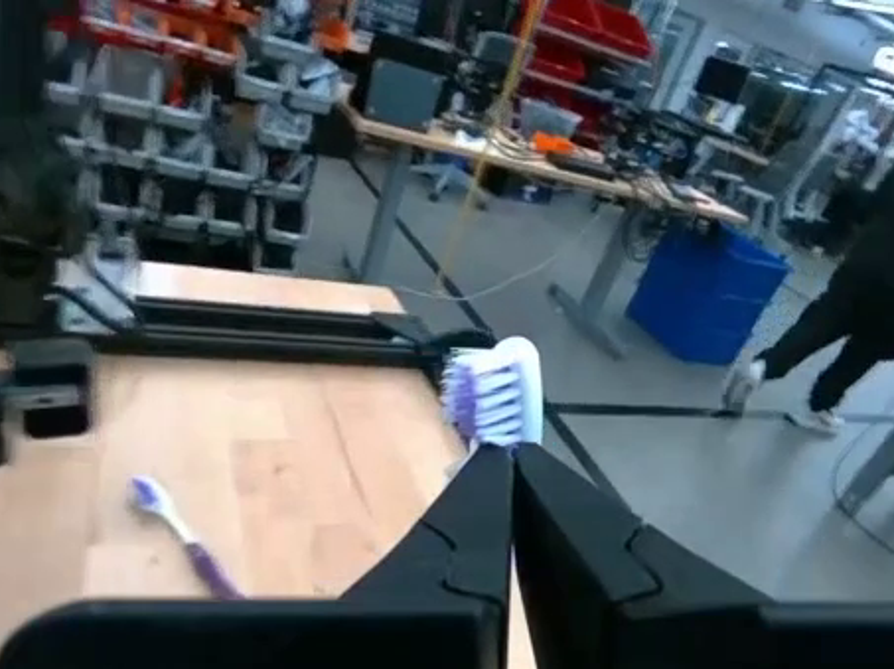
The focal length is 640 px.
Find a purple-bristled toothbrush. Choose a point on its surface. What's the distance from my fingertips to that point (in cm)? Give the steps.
Where the fingertips would meet: pixel (507, 468), depth ≈ 10.9 cm
Purple-bristled toothbrush: pixel (492, 391), depth ≈ 11.5 cm
Forward = object depth - fingertip depth = 11.5 - 10.9 = 0.6 cm
Right of the fingertips ≈ -0.2 cm
Down from the fingertips ≈ -1.3 cm
Distance = sqrt(forward^2 + right^2 + down^2) = sqrt(0.6^2 + (-0.2)^2 + (-1.3)^2) = 1.4 cm
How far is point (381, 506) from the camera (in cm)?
48.6
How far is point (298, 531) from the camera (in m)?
0.439
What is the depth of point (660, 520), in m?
1.993
